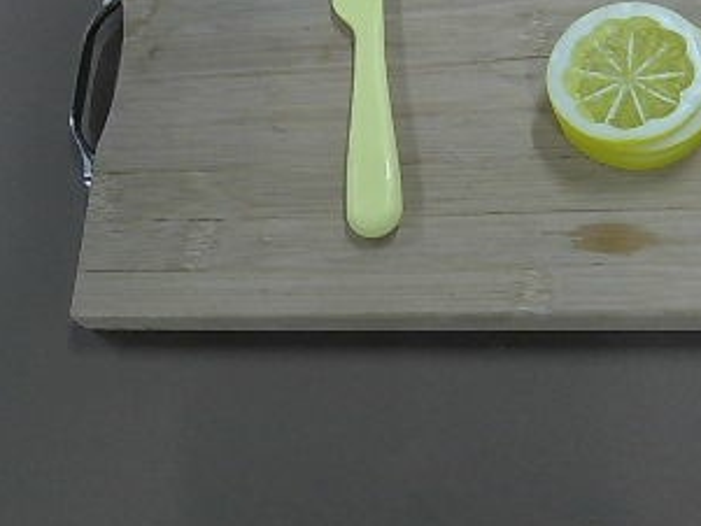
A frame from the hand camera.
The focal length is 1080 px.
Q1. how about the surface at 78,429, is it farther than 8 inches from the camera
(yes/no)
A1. Yes.

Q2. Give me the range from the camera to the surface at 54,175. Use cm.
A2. It's roughly 48.0 centimetres from the lens.

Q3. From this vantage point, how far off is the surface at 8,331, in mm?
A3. I'd say 457 millimetres.

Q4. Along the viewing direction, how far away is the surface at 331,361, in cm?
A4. I'd estimate 42.4 centimetres.

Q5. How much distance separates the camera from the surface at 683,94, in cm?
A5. About 39.5 centimetres from the camera.

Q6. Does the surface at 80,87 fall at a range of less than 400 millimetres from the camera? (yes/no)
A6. No.

